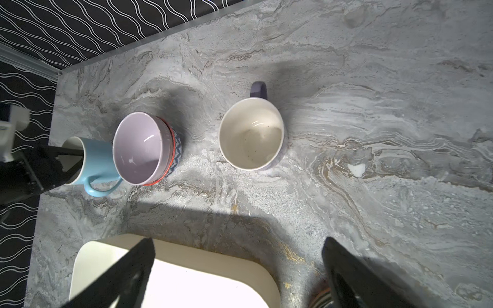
Question: whats the distance gripper tips -> the cream-white plastic bin @ <180, 264>
Options: 5.7 cm | 10.1 cm | 3.2 cm | 17.8 cm
Answer: 17.8 cm

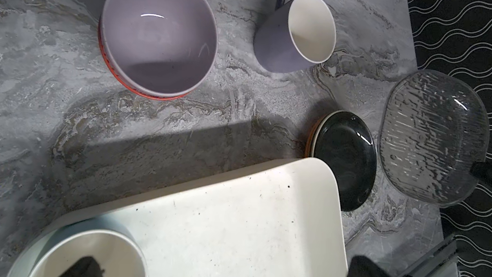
Question: whats the distance gripper tips -> the cream-white plastic bin @ <238, 235>
Options: 11.0 cm | 6.8 cm | 28.9 cm | 17.9 cm
Answer: 28.9 cm

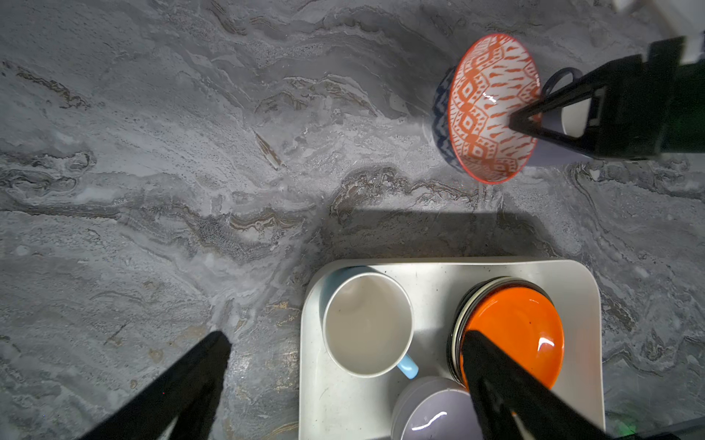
Question: whats the distance gripper tips -> the orange plate @ <517, 318>
Options: 33.2 cm | 23.5 cm
Answer: 33.2 cm

